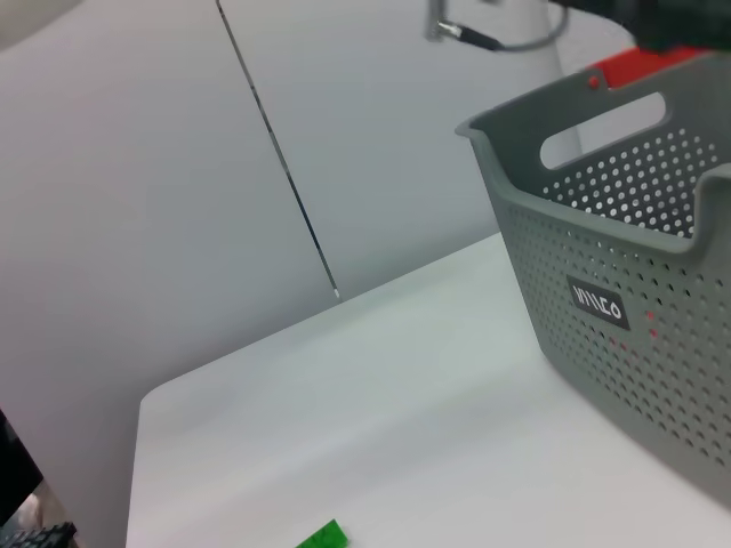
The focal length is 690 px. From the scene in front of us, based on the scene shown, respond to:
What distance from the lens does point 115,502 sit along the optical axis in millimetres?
867

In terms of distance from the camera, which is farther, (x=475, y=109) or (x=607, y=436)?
(x=475, y=109)

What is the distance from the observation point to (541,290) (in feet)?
1.546

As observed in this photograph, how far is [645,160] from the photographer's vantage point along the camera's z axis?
567 mm

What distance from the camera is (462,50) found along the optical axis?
0.829 m

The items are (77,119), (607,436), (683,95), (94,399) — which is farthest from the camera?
(94,399)

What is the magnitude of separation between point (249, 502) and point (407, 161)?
475 millimetres

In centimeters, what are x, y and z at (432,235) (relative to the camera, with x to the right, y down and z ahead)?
(7.6, -5.3, 89.1)

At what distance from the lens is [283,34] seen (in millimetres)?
771

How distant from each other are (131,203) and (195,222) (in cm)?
7.1

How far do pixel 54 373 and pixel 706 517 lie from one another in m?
0.699

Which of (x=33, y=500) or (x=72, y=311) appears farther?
(x=33, y=500)

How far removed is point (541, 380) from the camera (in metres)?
0.529

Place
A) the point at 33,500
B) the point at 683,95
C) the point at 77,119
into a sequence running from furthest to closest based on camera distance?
the point at 33,500 → the point at 77,119 → the point at 683,95

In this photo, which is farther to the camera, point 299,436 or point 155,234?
point 155,234

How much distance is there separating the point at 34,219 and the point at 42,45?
0.596 ft

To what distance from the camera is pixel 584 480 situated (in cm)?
41.6

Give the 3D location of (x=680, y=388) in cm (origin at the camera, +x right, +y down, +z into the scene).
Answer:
(15.0, 5.5, 34.2)

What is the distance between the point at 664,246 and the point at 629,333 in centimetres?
8.7

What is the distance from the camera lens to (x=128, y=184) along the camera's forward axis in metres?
0.770

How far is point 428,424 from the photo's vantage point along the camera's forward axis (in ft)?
1.737

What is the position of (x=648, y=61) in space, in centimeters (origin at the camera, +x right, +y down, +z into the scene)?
(21.4, -16.8, 54.4)

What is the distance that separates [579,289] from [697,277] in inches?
4.52
